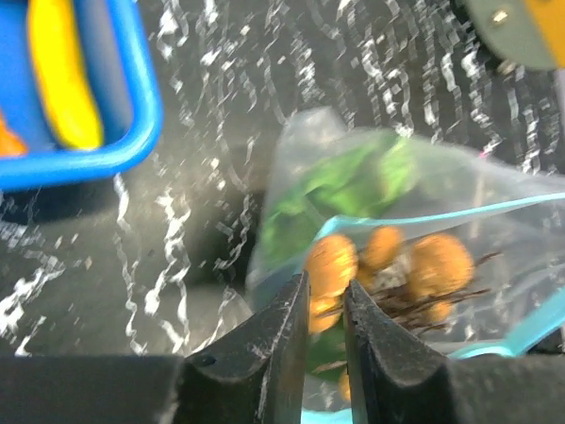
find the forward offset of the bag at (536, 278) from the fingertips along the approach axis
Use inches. 1.4 in.
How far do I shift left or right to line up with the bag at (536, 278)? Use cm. Right 10.9 cm.
